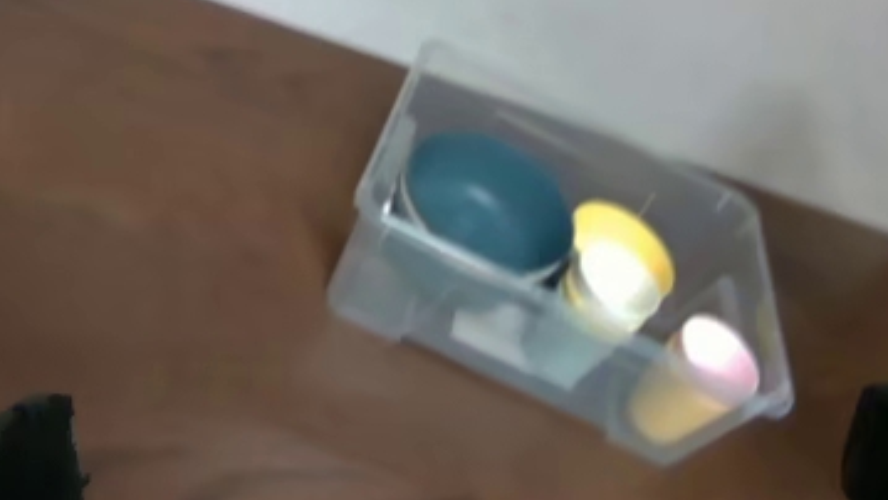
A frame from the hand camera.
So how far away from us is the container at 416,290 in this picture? The container at 416,290 sits about 63 cm away.
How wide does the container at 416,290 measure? Best guess: 38 cm.
